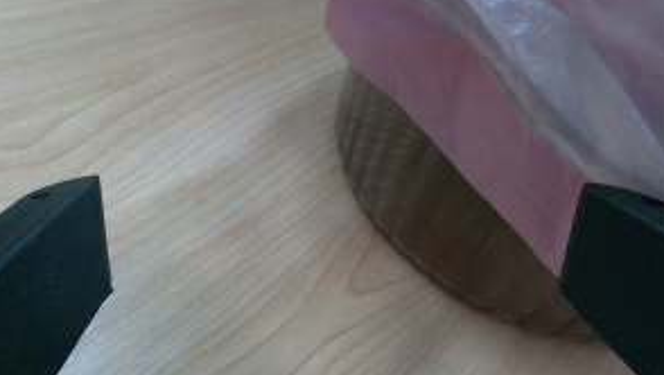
How long would a straight line from the bag at pixel (x=545, y=48) to the surface at (x=308, y=23) be?
Around 0.206 m.

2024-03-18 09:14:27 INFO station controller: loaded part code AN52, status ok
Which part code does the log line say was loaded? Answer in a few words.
Part code AN52

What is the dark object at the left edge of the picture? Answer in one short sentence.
It looks like one of the gripper's own black fingers.

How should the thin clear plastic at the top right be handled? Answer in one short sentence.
Grip it gently and lift slowly, since thin plastic can tear or slip.

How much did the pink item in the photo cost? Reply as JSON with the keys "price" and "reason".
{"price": null, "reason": "The photo doesn't show what it cost."}

